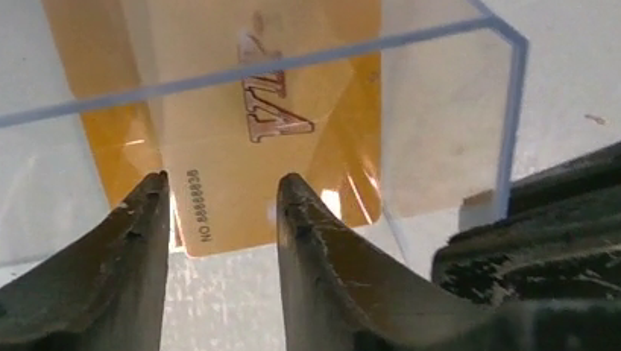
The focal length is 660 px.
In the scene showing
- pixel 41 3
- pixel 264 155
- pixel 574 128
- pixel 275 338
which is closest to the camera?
pixel 41 3

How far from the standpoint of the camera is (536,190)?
0.353ft

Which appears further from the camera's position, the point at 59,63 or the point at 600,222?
the point at 59,63

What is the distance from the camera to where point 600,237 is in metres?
0.093

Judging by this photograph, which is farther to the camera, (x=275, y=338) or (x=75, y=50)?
(x=275, y=338)

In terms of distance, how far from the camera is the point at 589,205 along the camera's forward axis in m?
0.095

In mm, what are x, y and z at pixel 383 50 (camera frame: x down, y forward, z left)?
(-30, 156, -17)

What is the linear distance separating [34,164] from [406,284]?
109 mm

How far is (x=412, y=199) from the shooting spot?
7.57 inches

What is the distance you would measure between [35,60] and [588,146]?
0.149m

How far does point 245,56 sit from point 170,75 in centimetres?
1.7

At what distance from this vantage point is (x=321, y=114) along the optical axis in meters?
0.158

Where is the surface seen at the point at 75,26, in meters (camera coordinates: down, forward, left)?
(-0.032, 0.135, 0.051)

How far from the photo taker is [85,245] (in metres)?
0.098

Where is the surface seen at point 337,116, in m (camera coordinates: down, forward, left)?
(-0.015, 0.160, -0.006)

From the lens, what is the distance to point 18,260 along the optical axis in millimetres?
178

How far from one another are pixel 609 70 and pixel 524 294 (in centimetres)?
9.2

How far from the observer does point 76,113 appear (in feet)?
0.486

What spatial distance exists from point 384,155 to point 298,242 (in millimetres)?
78

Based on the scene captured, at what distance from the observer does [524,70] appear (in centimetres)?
16.8

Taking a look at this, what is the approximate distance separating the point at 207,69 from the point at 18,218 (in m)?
0.070

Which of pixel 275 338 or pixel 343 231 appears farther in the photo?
pixel 275 338

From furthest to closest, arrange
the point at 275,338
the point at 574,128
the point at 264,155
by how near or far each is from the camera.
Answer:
the point at 275,338 → the point at 574,128 → the point at 264,155
